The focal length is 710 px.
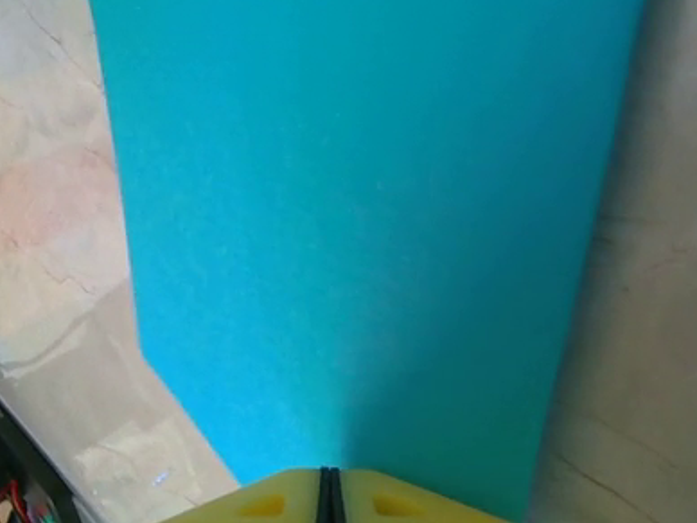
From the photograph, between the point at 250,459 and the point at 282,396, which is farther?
the point at 250,459

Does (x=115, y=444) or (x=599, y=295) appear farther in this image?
(x=115, y=444)

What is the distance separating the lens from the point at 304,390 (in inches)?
4.61

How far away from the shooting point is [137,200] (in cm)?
13.6

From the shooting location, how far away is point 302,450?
4.94 inches

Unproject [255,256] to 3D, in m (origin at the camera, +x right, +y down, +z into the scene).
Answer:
(-0.015, -0.001, 0.111)

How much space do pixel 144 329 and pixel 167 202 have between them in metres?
0.05

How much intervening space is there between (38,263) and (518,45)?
0.615ft

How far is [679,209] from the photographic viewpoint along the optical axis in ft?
0.19

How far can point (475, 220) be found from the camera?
74 millimetres

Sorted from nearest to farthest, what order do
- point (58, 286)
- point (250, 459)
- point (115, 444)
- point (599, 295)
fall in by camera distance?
point (599, 295), point (250, 459), point (58, 286), point (115, 444)

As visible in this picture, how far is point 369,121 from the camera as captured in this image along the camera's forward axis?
0.08 meters

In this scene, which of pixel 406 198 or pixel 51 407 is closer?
pixel 406 198

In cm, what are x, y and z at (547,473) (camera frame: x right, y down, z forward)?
(2.3, 2.5, 8.5)

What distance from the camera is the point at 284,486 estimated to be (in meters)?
0.08

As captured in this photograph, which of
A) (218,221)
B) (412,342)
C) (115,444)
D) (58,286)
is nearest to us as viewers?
(412,342)

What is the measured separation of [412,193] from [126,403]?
6.09 inches

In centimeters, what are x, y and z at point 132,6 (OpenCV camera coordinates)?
(-3.3, -3.9, 10.6)

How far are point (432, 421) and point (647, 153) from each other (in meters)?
0.05

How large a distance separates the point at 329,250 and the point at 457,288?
0.02 metres

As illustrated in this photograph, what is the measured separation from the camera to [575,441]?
0.08 meters

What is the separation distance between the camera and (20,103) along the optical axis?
16.3 centimetres

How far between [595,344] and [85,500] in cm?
32.2
